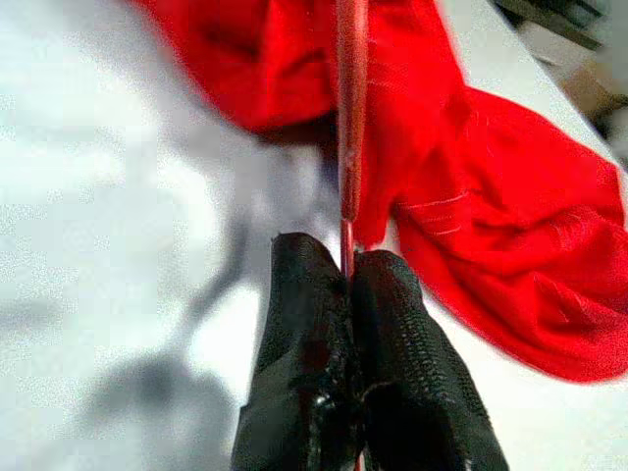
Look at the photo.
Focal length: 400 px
Please report the distance between the lens and the point at (472, 176). Use mm.
Answer:
Around 232 millimetres
How far is the point at (164, 106) from where the picture was taken (mm)?
Answer:
Around 176 millimetres
The point at (70, 256) and the point at (498, 328): how much farther off is the second one (mm)?
Answer:
Around 79 millimetres
What distance is the point at (276, 38) from the camera at (mm)?
Answer:
Around 163 millimetres
Checking: how far is the point at (498, 328) from the point at (164, 106) (mm)?
Answer:
Around 195 millimetres
What is the distance between the point at (472, 176) and the point at (412, 221), measured point to point (mm)?
Answer:
Around 54 millimetres
Which is nearer in depth, the point at (412, 221) or the point at (129, 226)?
Answer:
The point at (129, 226)
how far between the point at (70, 256) and the point at (129, 226)
Use mm.
Answer:
Around 21 millimetres
